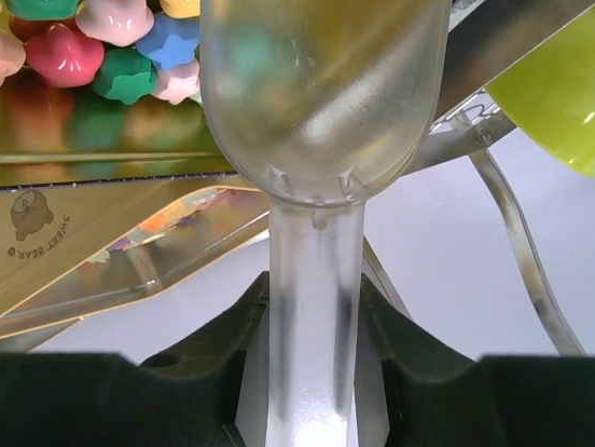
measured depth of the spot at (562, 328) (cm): 38.0
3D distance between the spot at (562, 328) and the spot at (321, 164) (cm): 38.6
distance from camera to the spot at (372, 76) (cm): 9.3
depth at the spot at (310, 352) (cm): 11.1
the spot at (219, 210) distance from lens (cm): 39.0
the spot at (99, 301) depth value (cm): 34.4
